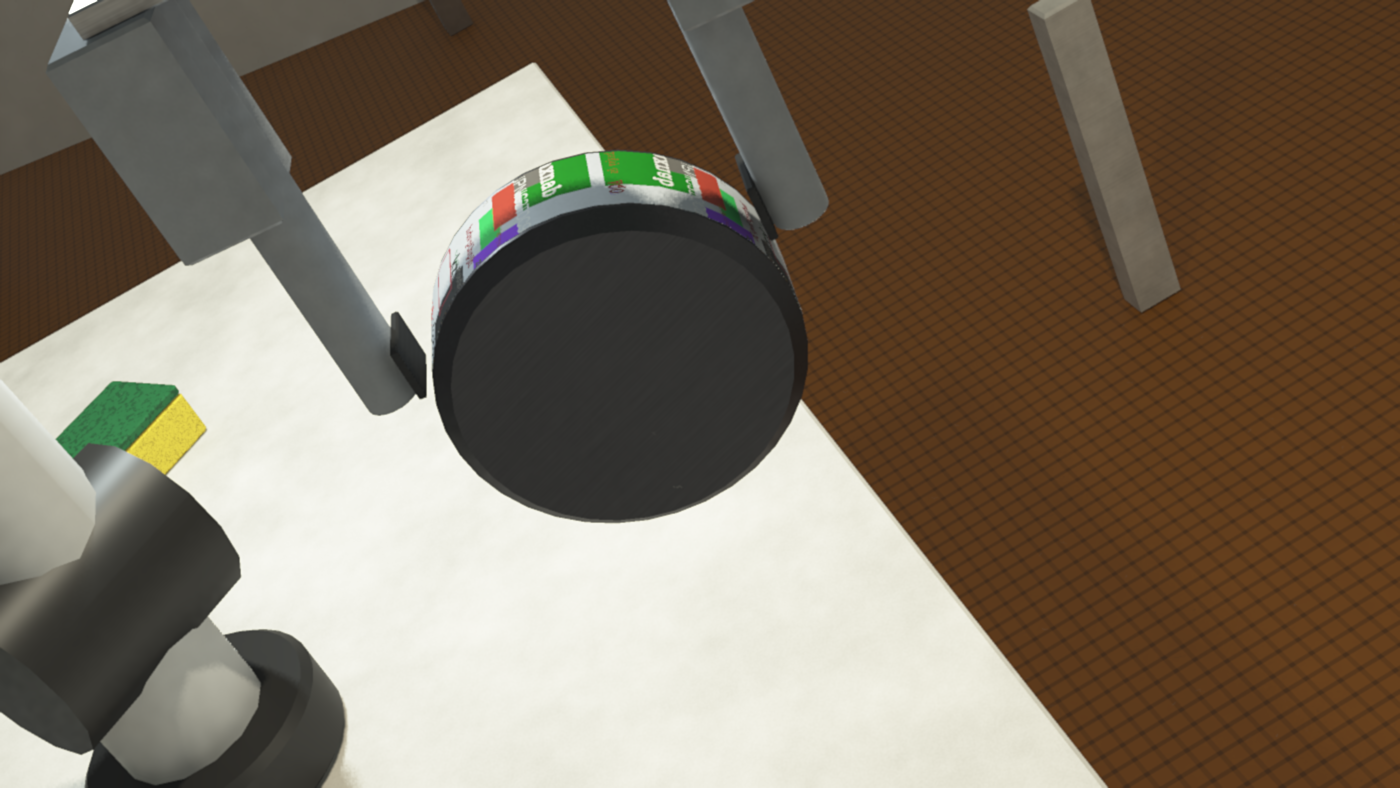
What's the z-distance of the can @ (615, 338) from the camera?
Approx. 39.0 cm

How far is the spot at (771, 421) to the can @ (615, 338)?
Approx. 4.3 cm

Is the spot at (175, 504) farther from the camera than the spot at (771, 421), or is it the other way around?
The spot at (175, 504)

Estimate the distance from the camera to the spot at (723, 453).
Approx. 41.1 cm

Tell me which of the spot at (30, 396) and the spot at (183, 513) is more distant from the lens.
The spot at (30, 396)

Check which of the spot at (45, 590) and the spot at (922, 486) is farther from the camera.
The spot at (922, 486)

